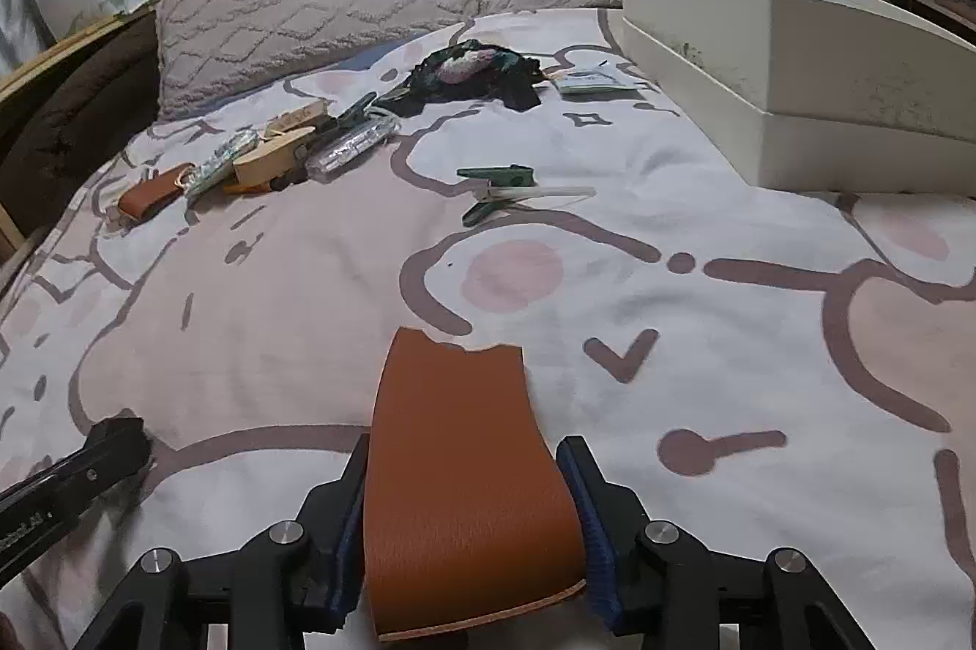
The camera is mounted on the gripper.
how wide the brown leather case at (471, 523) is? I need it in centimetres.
about 4.3 centimetres

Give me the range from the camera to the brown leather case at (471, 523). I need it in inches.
about 3.4 inches

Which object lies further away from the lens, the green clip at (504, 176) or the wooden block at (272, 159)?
the wooden block

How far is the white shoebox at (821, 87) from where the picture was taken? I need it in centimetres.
about 15.8 centimetres

